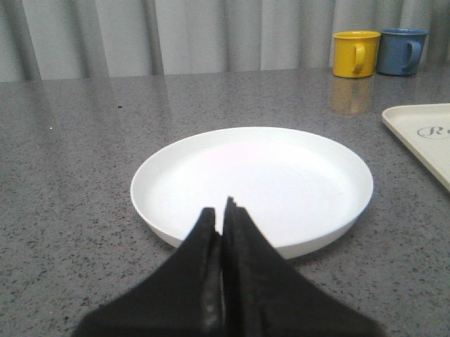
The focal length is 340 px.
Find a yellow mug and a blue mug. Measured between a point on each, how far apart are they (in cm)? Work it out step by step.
Yellow mug: pixel (356, 45), depth ≈ 55.6 cm
Blue mug: pixel (401, 47), depth ≈ 55.7 cm
Difference in the image plane ≈ 7.1 cm
Depth difference = 55.7 − 55.6 = 0.1 cm
Total distance = √(difference in the image plane² + depth difference²) = √(7.1² + 0.1²) = 7.1 cm
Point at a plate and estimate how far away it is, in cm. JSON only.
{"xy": [304, 186], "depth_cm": 28.1}
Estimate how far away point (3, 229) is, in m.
0.257
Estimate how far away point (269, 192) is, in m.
0.276
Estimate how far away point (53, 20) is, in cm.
67.0
